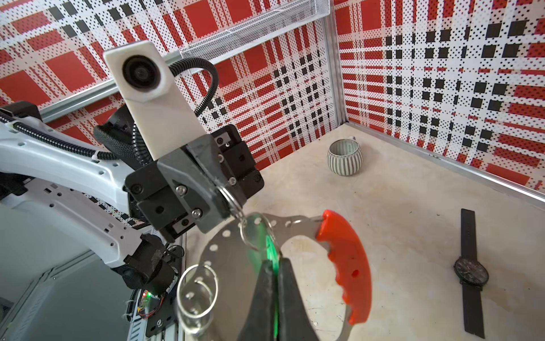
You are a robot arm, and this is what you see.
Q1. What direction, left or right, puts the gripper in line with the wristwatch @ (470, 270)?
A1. right

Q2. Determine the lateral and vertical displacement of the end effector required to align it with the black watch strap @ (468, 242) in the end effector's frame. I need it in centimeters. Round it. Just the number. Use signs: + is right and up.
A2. +36, -18

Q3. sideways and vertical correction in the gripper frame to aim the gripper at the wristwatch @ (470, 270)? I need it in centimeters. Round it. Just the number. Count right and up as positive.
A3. +32, -20

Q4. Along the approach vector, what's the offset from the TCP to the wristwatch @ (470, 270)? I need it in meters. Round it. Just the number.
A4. 0.15

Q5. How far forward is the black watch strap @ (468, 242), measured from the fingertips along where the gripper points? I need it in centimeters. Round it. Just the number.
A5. 20

